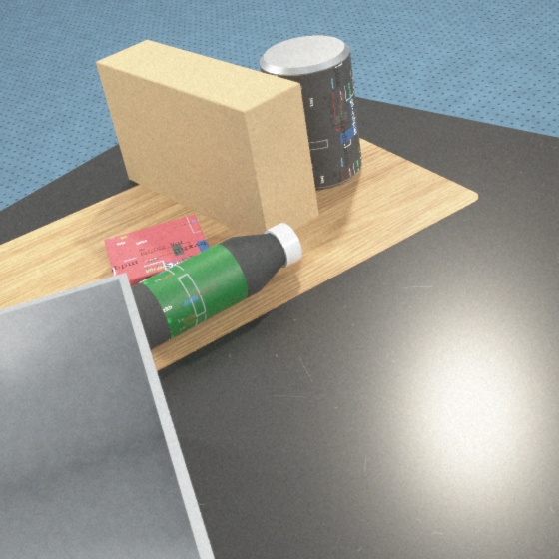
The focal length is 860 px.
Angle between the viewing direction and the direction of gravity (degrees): 55 degrees
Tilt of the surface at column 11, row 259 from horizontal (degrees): 0 degrees
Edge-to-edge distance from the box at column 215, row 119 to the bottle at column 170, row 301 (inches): 0.8 inches
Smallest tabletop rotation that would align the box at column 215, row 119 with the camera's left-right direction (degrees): 47 degrees
